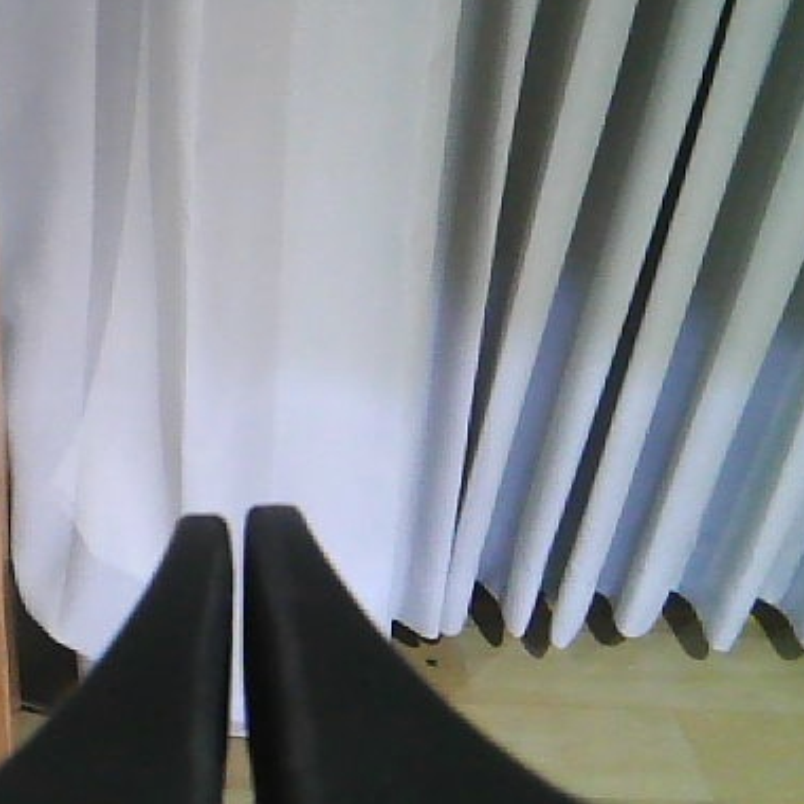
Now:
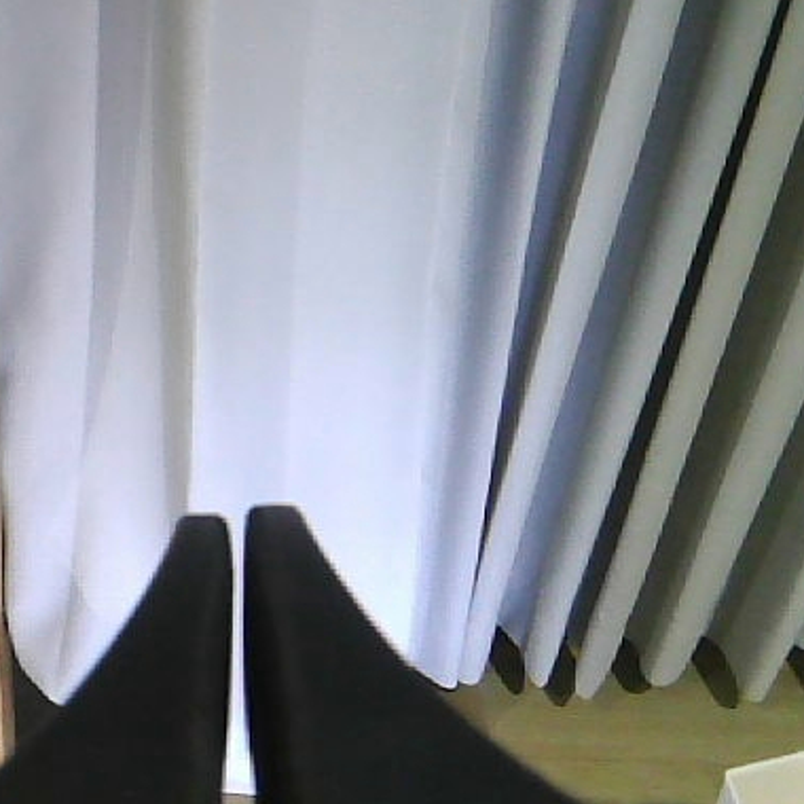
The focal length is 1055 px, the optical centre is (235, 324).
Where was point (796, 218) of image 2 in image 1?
[754, 188]
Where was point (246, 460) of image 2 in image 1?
[236, 413]
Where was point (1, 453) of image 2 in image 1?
[6, 407]
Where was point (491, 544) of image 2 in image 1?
[469, 504]
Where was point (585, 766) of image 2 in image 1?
[559, 713]
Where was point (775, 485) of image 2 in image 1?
[739, 445]
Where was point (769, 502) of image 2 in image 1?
[733, 462]
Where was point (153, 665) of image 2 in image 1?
on the gripper
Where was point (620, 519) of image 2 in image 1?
[592, 477]
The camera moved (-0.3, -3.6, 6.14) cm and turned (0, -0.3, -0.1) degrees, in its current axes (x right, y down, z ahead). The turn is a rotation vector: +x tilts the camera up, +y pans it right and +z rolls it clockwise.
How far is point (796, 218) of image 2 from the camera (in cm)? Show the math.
Same point in image 1: (754, 188)
Lens distortion: small
Without the rotation = (754, 188) rotated by (0, 0.3, 0.1) degrees = (761, 189)
Parallax in x = 761 − 796 = -35 px
Pixels from centre = 761 − 235 = 526 px
Depth = (focal length × move right − pixels from centre × move ahead) ÷ parallax = (1055 × (-0.3) − 526 × 6.14) ÷ (-35) = (-316.5 − 3229.64) ÷ (-35) = -3546.14 ÷ (-35) = 101.3 cm
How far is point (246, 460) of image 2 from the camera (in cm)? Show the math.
Same point in image 1: (236, 413)
Lens distortion: small
Without the rotation = (236, 413) rotated by (0, 0.3, 0.1) degrees = (241, 413)
Parallax in y = 413 − 460 = -47 px
Pixels from centre = 413 − 324 = 89 px
Depth = (focal length × move down − pixels from centre × move ahead) ÷ parallax = (1055 × (-3.6) − 89 × 6.14) ÷ (-47) = (-3798 − 546.46) ÷ (-47) = -4344.46 ÷ (-47) = 92.4 cm
